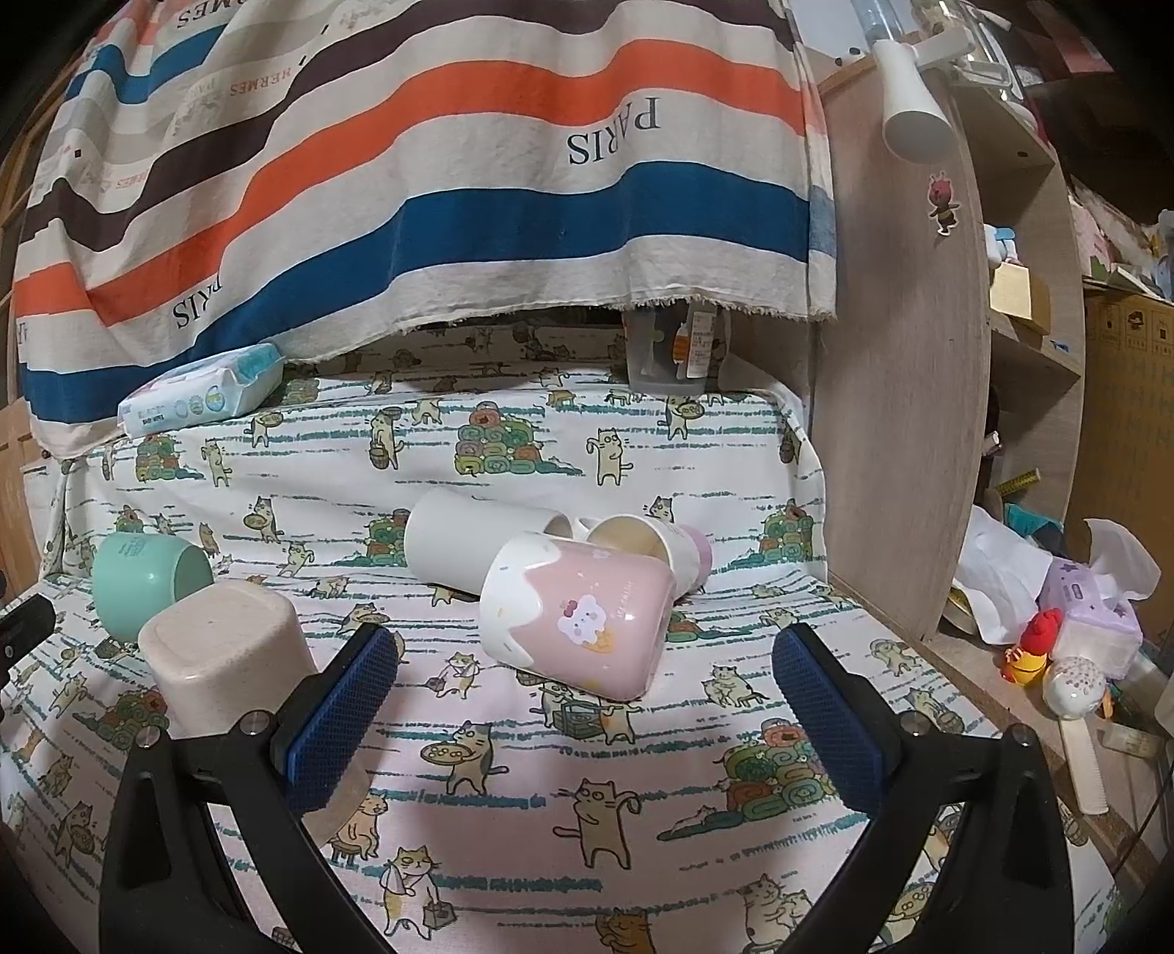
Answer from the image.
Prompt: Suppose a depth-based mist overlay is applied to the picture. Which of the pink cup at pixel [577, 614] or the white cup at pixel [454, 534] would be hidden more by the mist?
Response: the white cup

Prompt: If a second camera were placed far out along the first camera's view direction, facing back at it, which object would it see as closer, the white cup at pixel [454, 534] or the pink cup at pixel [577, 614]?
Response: the white cup

